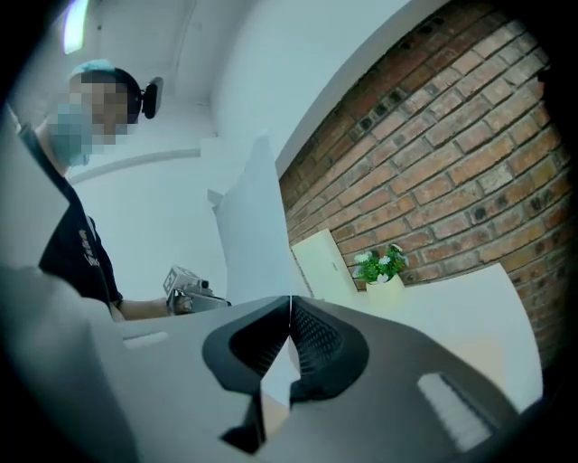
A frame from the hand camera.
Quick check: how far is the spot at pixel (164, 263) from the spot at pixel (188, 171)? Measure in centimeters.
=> Around 73.8cm.
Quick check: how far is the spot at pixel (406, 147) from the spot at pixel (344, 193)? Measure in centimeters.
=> Around 26.7cm.
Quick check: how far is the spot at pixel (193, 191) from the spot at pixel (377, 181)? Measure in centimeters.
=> Around 114.6cm.
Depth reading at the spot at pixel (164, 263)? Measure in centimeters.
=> Around 65.6cm.
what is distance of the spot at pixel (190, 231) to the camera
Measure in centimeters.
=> Around 79.7cm.
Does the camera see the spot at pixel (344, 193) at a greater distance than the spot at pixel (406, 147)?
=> Yes.
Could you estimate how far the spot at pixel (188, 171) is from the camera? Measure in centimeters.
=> Around 92.0cm.
